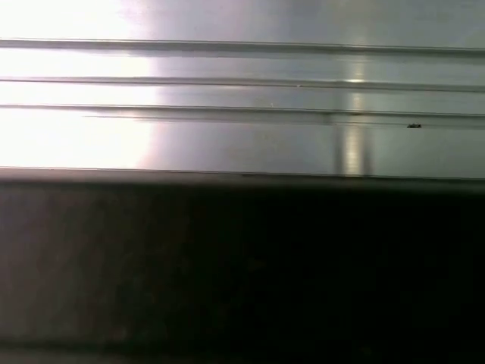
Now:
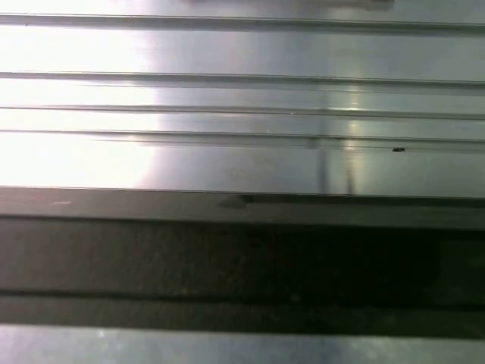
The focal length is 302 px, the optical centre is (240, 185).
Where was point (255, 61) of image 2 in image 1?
[257, 27]
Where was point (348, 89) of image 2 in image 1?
[355, 57]
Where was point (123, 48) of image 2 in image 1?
[114, 13]
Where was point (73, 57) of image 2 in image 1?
[60, 22]
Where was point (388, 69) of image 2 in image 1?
[399, 35]
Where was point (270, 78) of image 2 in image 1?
[273, 46]
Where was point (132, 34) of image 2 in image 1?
out of view
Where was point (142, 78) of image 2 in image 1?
[136, 46]
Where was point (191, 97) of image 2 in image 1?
[189, 66]
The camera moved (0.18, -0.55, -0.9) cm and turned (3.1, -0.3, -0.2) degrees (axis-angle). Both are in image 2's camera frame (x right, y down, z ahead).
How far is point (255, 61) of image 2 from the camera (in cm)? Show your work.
Match in image 1: (257, 27)
Lens distortion: small
With the camera's turn undone = (257, 27) rotated by (-3.1, 0.3, 0.2) degrees = (259, 47)
Shift in y = 47 − 61 = -14 px
Pixels from centre = 47 − 185 = -138 px
Depth = (focal length × move down − pixels from centre × move ahead) ÷ shift = (302 × (-0.55) − (-138) × (-0.9)) ÷ (-14) = (-166.1 − 124.2) ÷ (-14) = -290.3 ÷ (-14) = 20.7 cm
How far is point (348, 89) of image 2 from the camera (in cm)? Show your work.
Match in image 1: (355, 57)
Lens distortion: small
With the camera's turn undone = (355, 57) rotated by (-3.1, 0.3, 0.2) degrees = (355, 76)
Shift in y = 76 − 89 = -13 px
Pixels from centre = 76 − 185 = -109 px
Depth = (focal length × move down − pixels from centre × move ahead) ÷ shift = (302 × (-0.55) − (-109) × (-0.9)) ÷ (-13) = (-166.1 − 98.1) ÷ (-13) = -264.2 ÷ (-13) = 20.3 cm
